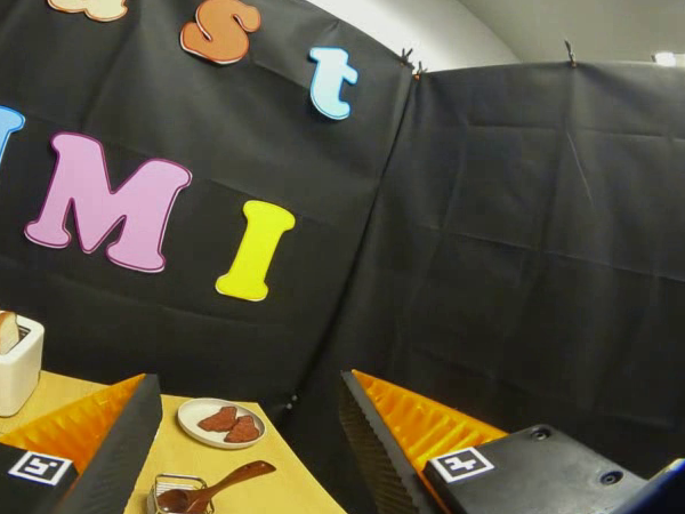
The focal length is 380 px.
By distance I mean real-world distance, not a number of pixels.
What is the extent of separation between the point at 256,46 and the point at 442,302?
3.184 feet

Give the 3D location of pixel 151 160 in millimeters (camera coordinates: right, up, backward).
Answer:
(-449, 258, -759)

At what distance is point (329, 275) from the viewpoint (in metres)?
1.142

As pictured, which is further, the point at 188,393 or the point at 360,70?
the point at 360,70

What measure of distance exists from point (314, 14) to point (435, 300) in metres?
1.100

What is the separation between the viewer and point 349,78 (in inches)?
43.30

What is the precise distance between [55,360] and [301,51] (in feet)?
4.064

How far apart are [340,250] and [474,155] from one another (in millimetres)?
534

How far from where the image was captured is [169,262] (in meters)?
0.830

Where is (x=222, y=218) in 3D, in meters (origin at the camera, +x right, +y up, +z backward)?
(-0.306, 0.109, -0.897)

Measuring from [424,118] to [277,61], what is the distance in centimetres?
55.4

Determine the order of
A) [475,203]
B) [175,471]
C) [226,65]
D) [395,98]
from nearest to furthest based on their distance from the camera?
[175,471]
[226,65]
[475,203]
[395,98]

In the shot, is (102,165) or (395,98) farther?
(395,98)

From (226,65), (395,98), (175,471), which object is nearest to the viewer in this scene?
(175,471)

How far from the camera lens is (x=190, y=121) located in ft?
2.632

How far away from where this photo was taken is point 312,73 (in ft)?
3.297

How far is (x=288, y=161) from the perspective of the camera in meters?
0.992

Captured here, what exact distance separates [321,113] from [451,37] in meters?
1.550

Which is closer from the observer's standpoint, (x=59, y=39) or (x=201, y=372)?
(x=59, y=39)

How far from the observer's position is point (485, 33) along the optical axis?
2191 millimetres

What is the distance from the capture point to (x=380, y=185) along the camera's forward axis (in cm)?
123.8

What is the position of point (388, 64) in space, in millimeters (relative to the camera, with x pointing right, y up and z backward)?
(217, 796, -1202)

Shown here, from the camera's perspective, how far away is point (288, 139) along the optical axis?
982 millimetres
